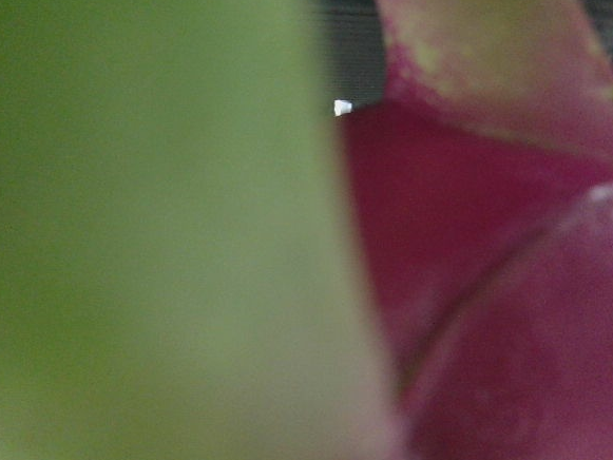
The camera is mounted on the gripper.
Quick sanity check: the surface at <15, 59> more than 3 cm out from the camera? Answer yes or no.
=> Yes
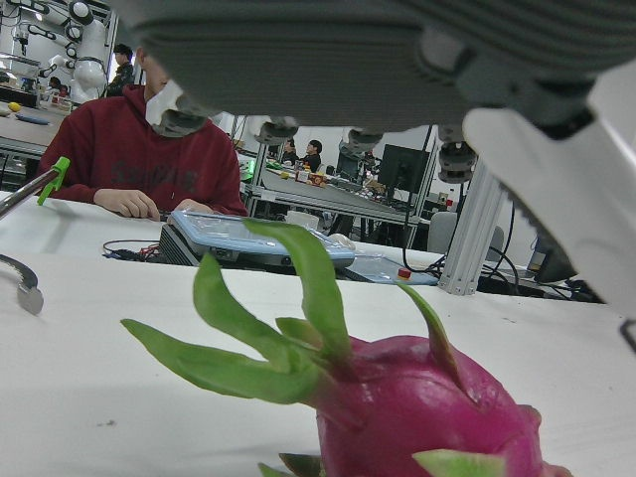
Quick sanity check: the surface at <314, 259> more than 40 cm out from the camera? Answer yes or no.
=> No
